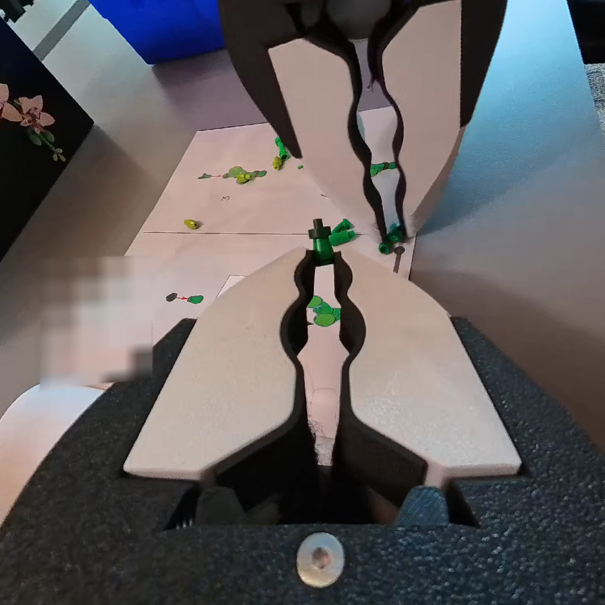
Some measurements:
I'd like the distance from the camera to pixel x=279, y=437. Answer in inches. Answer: 2.8 inches
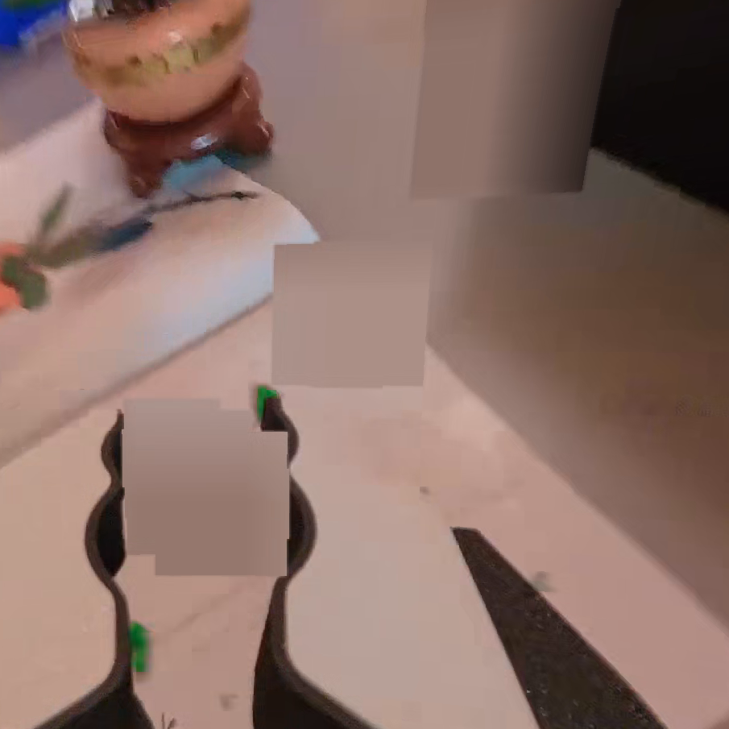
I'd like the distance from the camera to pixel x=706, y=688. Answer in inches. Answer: 7.1 inches
